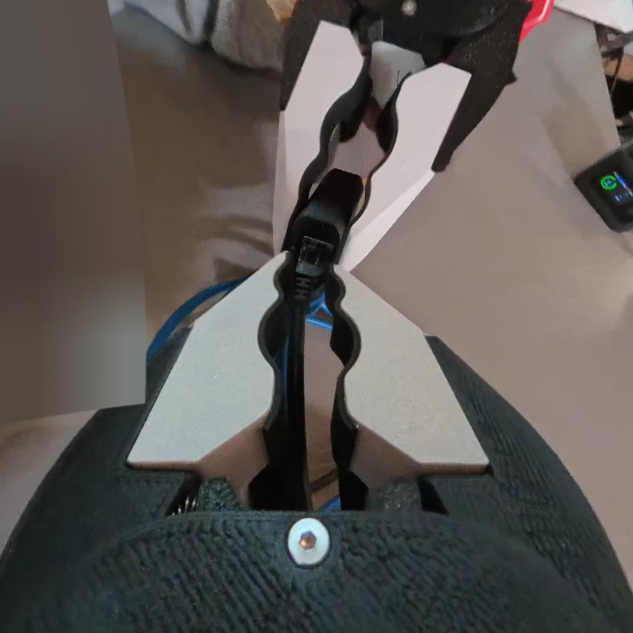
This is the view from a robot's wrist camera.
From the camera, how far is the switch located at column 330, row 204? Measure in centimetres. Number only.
15.0
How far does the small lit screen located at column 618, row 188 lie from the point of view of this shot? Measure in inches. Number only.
13.4
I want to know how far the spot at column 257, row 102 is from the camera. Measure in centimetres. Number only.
28.8
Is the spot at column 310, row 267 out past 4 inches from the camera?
yes
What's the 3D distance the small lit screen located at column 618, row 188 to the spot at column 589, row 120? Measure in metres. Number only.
0.121
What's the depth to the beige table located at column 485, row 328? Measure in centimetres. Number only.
30.3
